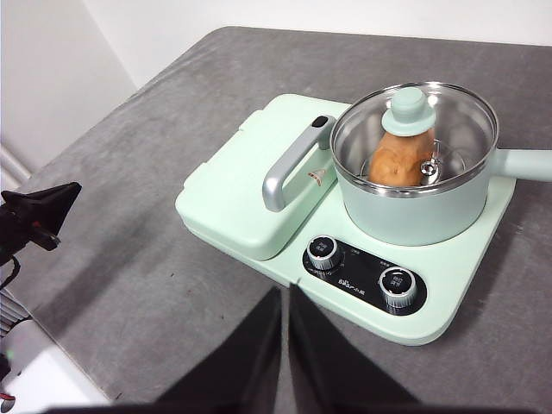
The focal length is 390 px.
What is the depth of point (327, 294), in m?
0.395
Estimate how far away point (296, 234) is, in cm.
45.4
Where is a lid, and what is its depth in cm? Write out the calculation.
Location: (464, 129)
Edges: (403, 85), (427, 194)
Apparent size = √((427 - 403)² + (194 - 85)²) = 112 px
Physical size ≈ 10.6 cm
Depth = focal length · physical size / apparent size = 390 · 10.6 / 112 = 36.9 cm
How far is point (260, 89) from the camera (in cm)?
79.0
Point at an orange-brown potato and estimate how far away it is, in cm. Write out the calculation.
Location: (399, 155)
Edges: (372, 158), (430, 158)
Apparent size = 430 - 372 = 58 px
Physical size ≈ 5.6 cm
Depth = focal length · physical size / apparent size = 390 · 5.6 / 58 = 37.7 cm
